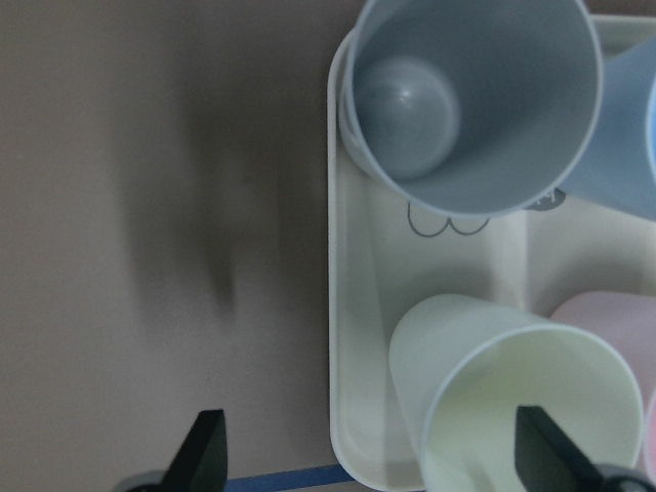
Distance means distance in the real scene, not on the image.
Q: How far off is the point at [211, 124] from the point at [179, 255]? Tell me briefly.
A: About 0.059 m, straight-line.
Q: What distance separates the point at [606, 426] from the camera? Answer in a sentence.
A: Its depth is about 0.163 m.
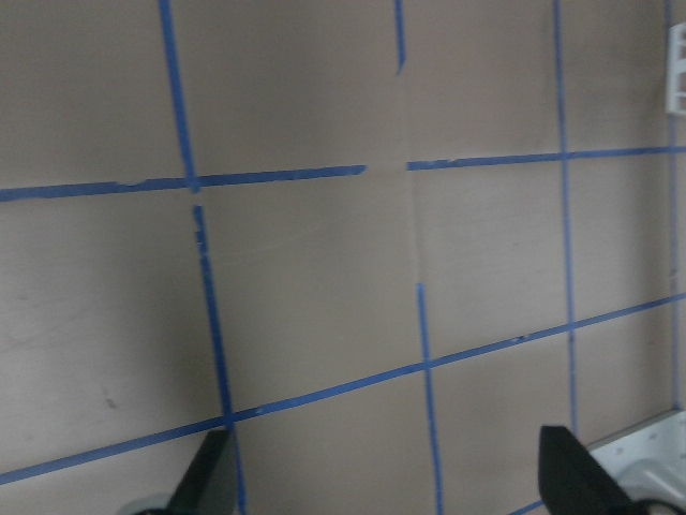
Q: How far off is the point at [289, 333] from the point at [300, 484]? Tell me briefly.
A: About 0.172 m, straight-line.
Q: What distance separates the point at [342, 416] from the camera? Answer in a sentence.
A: Its depth is about 0.562 m.
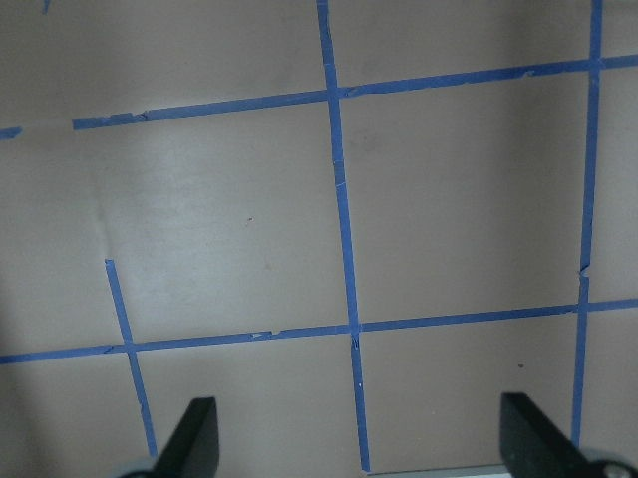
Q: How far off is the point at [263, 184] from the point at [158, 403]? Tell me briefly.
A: About 0.283 m, straight-line.
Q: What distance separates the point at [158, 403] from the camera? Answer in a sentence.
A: Its depth is about 0.527 m.
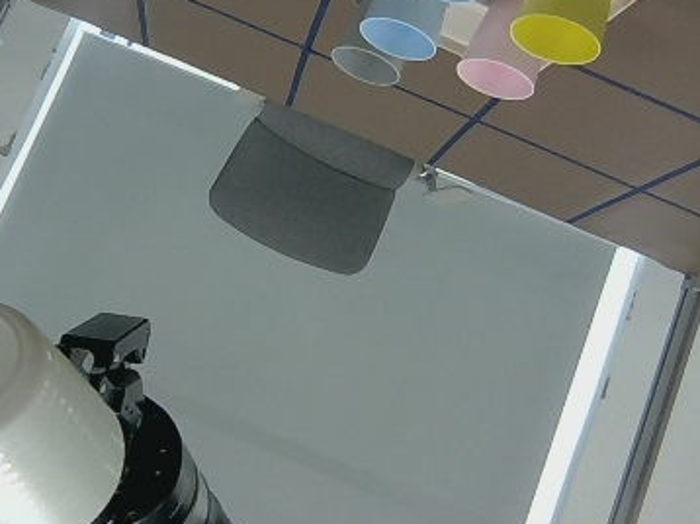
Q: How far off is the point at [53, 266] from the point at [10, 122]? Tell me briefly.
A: About 0.425 m, straight-line.
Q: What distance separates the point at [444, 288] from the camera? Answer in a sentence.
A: Its depth is about 2.601 m.
